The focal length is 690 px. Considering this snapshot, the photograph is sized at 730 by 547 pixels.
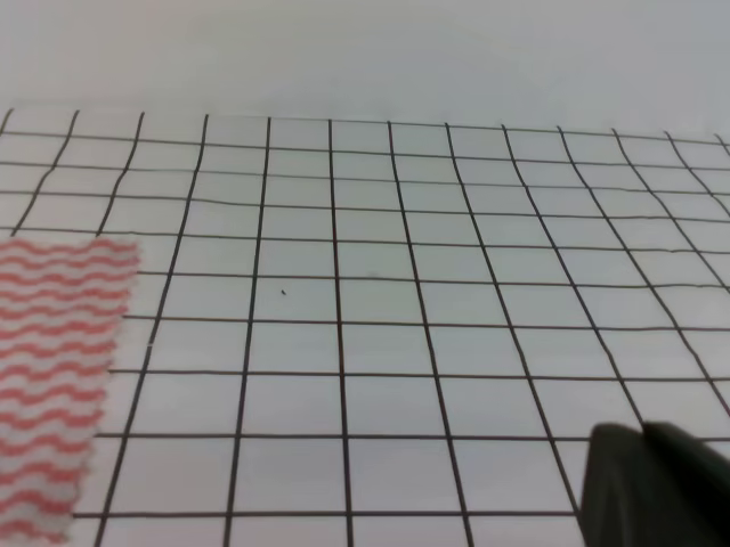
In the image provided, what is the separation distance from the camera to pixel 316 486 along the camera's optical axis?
31.3 centimetres

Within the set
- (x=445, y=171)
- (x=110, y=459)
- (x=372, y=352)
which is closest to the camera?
(x=110, y=459)

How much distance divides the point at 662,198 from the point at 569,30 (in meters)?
0.161

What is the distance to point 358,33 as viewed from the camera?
1.864 ft

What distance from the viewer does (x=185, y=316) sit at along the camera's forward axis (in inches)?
15.23

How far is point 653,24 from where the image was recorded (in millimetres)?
591

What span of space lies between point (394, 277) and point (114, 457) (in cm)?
20.7

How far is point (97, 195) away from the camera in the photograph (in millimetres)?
474

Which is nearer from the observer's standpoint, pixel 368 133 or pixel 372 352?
pixel 372 352

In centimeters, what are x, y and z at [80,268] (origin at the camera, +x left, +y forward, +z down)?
(16.0, 41.0, -1.5)

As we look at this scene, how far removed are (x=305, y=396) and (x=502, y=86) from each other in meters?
0.381

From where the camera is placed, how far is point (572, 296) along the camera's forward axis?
453mm

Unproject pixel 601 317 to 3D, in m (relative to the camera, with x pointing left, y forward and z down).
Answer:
(-0.157, 0.440, 0.015)

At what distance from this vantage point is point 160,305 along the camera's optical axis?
391 mm

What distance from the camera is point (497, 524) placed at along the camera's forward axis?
0.310m

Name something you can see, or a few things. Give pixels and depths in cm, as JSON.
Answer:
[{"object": "towel", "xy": [51, 376], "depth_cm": 34.1}]

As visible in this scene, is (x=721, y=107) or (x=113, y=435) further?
(x=721, y=107)

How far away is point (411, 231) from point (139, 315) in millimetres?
199
